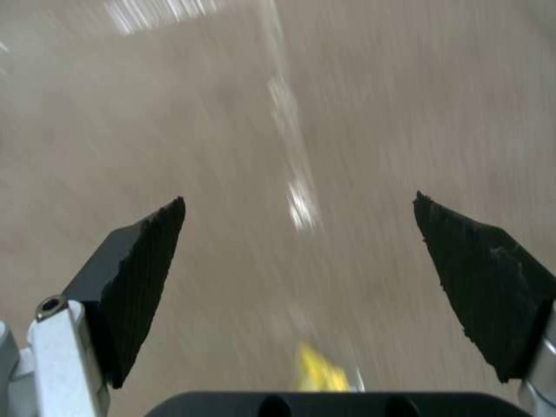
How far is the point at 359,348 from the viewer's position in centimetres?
32.0

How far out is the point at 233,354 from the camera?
0.333 m

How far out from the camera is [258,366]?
0.327 meters

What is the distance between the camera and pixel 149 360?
347 mm

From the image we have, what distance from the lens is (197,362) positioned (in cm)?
33.7

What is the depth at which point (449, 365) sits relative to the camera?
0.314 metres

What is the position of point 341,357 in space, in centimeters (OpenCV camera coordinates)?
(7.3, 12.8, 32.2)

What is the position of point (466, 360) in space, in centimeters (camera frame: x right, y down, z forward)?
(21.1, 12.8, 31.4)

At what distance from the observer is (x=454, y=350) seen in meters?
0.316

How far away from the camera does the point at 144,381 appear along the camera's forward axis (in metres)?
0.339

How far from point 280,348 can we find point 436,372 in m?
0.176

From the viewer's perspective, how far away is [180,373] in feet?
1.103

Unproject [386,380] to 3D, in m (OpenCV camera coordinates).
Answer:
(0.119, 0.143, 0.311)
